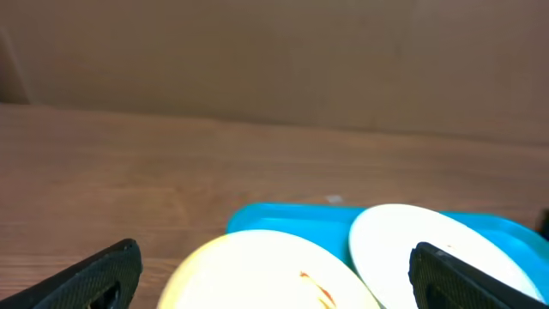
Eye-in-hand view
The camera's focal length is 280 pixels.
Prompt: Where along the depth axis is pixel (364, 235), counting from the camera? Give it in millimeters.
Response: 324 mm, roughly.

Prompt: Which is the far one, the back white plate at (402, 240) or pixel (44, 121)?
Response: Pixel (44, 121) is the more distant one.

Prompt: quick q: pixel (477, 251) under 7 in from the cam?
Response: No.

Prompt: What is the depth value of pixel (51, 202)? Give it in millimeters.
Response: I'd say 342 mm.

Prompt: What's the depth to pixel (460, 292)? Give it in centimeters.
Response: Looks like 7.1 cm.

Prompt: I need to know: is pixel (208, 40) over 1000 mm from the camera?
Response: No.

